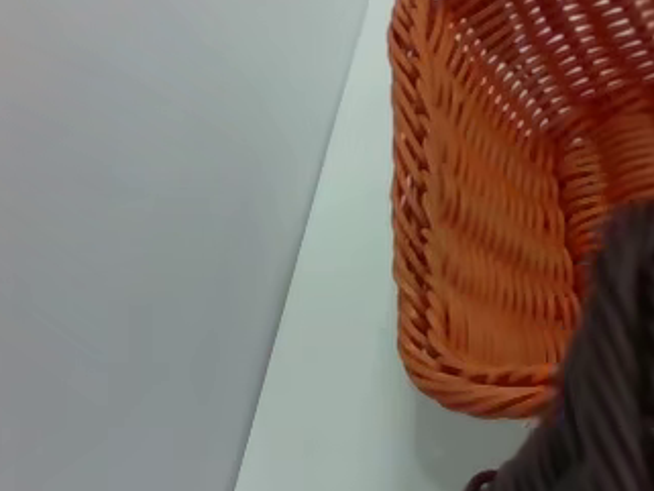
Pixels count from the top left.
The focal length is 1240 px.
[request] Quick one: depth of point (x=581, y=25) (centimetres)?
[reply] 47.3 cm
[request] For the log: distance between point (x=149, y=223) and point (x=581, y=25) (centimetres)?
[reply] 18.0 cm
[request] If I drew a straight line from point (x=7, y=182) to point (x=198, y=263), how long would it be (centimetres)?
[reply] 10.5 cm
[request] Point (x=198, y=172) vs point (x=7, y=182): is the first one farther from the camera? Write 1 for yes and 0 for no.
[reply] 1
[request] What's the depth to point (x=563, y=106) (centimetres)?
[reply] 48.8 cm
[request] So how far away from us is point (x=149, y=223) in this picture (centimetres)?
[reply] 46.9 cm
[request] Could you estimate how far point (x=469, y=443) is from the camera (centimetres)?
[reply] 44.8 cm
